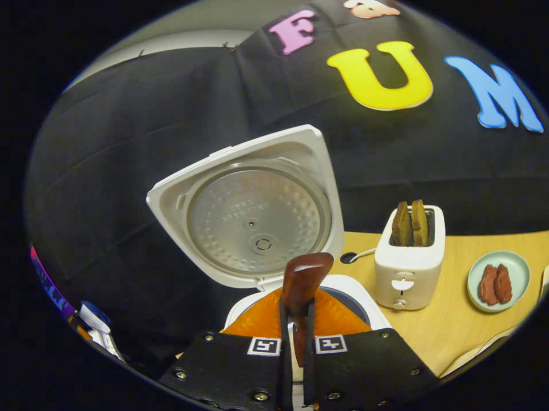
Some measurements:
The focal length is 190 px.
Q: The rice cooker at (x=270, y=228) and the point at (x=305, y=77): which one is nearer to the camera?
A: the rice cooker at (x=270, y=228)
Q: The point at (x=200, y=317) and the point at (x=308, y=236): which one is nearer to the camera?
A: the point at (x=308, y=236)
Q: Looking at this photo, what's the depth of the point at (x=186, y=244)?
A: 24.6 centimeters
